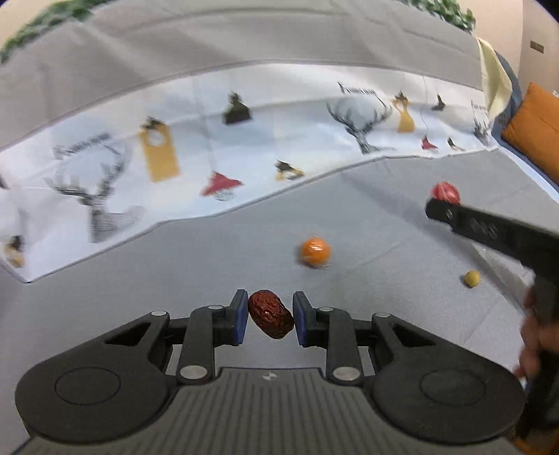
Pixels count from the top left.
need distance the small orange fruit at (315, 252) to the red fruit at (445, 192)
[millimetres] 187 millimetres.
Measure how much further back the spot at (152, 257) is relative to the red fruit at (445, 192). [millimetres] 162 millimetres.
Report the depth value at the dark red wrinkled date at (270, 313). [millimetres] 127 millimetres.
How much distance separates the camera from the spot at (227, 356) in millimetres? 266 millimetres.
